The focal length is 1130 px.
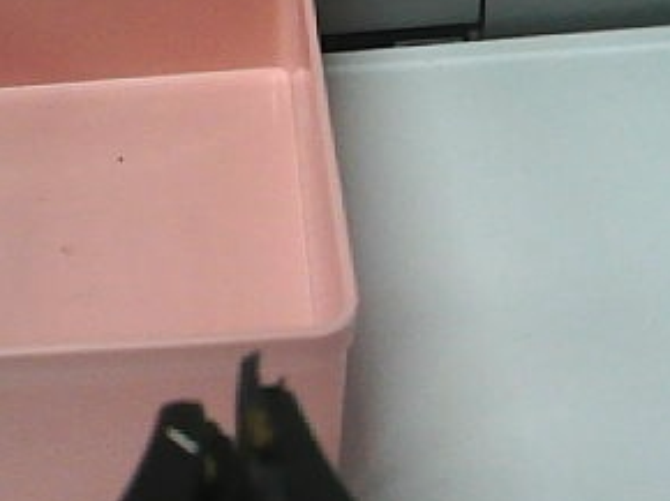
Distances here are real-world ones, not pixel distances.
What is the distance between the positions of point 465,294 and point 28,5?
0.277 m

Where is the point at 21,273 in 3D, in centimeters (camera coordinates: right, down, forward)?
(-14.0, 1.1, 50.0)

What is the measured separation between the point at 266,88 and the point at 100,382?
30.1 cm

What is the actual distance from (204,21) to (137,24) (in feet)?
0.119

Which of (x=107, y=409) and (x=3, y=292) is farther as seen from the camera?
(x=3, y=292)

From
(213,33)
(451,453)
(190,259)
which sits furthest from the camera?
(213,33)

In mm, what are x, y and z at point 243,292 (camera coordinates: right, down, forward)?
(-39, 18, 491)

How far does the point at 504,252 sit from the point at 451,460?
118 millimetres

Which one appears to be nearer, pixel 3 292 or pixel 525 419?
pixel 525 419

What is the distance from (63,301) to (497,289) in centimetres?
18.6

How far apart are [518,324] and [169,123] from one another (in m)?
0.215

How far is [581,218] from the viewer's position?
1.732 feet

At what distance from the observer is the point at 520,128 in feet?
1.904

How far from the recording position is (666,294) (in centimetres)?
49.0

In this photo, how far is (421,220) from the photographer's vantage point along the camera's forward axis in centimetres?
52.8

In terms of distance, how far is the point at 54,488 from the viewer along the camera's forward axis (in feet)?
1.227

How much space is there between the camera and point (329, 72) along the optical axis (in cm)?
62.4

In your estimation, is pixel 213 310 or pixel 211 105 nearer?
pixel 213 310

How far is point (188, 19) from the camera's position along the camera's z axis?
1.964 feet

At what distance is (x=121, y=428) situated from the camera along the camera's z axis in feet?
1.164

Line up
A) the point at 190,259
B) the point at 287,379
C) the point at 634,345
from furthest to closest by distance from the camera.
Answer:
the point at 190,259 → the point at 634,345 → the point at 287,379

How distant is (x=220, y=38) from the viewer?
60.8 cm

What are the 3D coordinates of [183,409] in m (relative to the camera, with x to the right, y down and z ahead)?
(-0.015, 0.015, 0.110)
